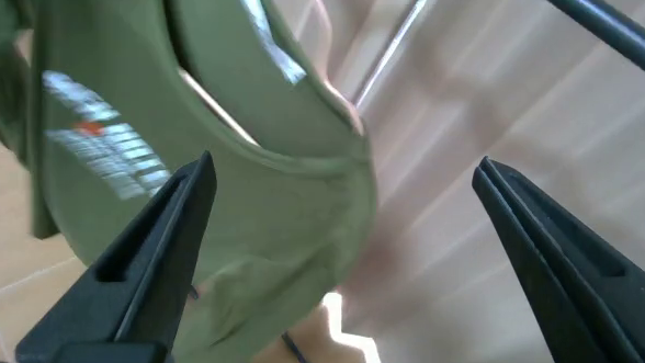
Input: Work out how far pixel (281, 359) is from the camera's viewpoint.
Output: 103.7 cm
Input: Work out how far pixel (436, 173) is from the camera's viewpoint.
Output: 75.7 cm
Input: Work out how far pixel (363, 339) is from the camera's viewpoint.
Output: 120.8 cm
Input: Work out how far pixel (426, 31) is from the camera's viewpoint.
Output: 62.6 cm
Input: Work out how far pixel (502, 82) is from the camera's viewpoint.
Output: 59.5 cm
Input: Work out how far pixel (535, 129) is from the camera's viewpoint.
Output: 60.0 cm
